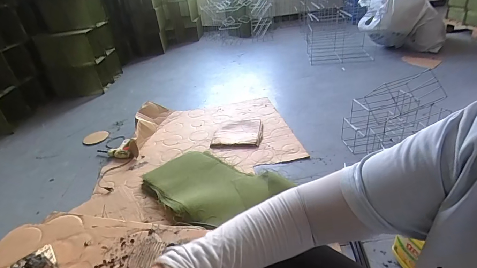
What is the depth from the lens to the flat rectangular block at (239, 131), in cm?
167.3
